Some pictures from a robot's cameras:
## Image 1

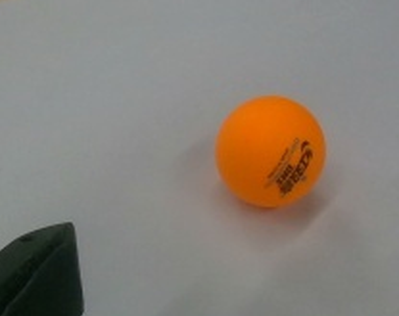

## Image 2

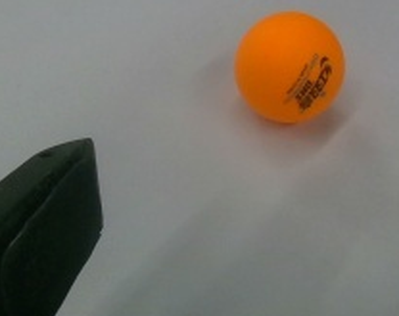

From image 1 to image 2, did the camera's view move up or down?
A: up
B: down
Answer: B
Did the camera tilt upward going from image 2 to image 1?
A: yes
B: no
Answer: A
